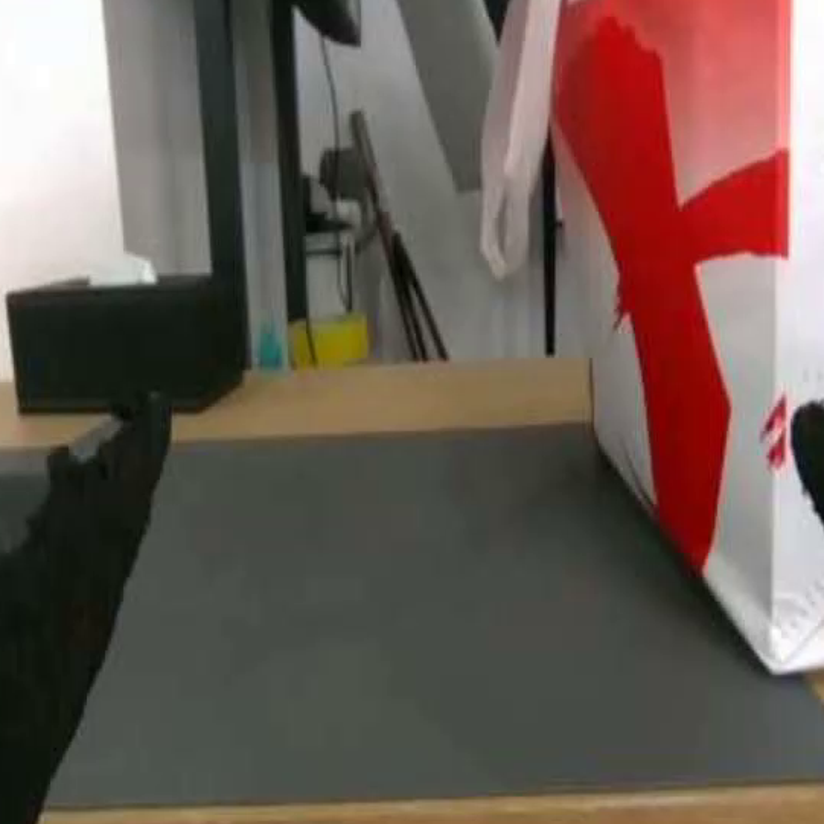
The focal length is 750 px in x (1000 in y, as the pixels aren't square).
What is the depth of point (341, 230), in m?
2.008
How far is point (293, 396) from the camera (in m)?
0.768
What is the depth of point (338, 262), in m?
1.913
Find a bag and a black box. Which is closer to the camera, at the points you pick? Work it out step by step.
Bag: at (789, 66), depth ≈ 27.9 cm
Black box: at (93, 348), depth ≈ 71.8 cm
Depths: 27.9 < 71.8
Closer to the camera: bag
